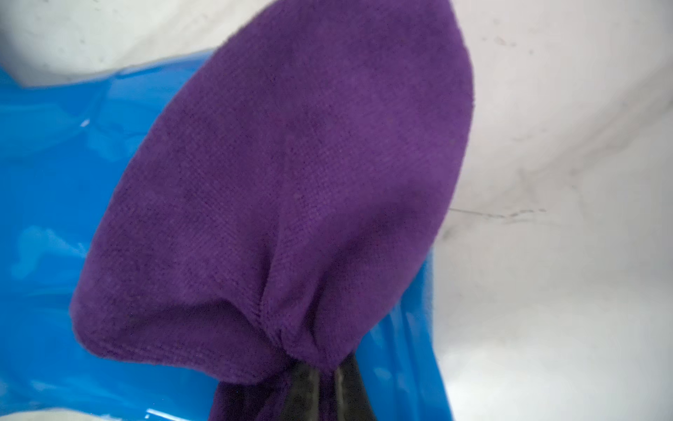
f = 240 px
Query: Which has the lower depth value, the surface at (520, 273) or the surface at (172, 286)?
Result: The surface at (172, 286).
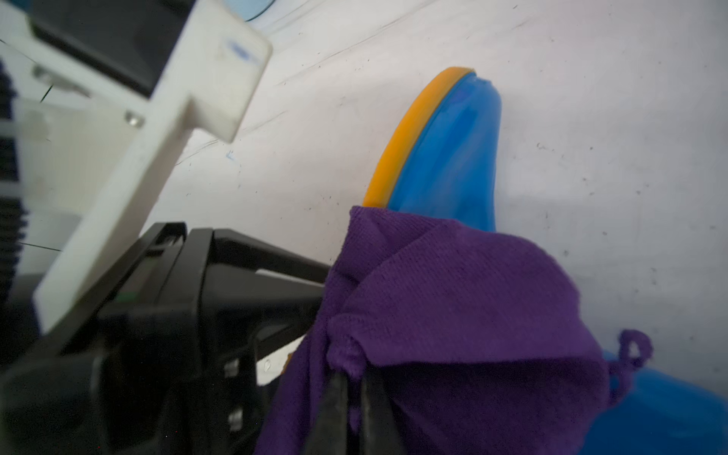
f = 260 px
Query: Which has the lower depth value, the surface at (281, 157) or the surface at (521, 193)?
Result: The surface at (521, 193).
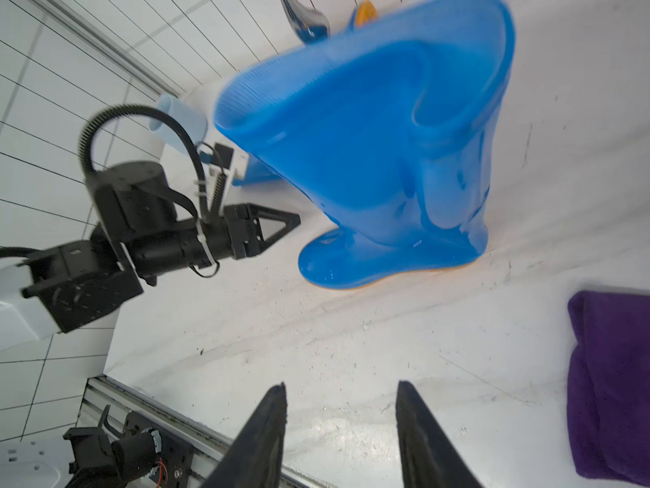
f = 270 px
Query: Which has the lower depth value, the bare marble table at (340, 329) or the surface at (629, 379)?
Result: The surface at (629, 379).
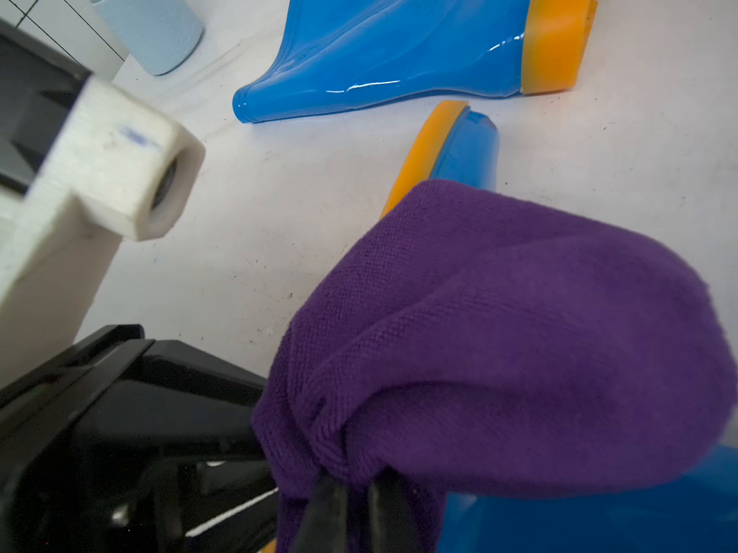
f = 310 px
Query: Which has the lower depth value, the surface at (598, 113) or the surface at (47, 510)?
Result: The surface at (47, 510).
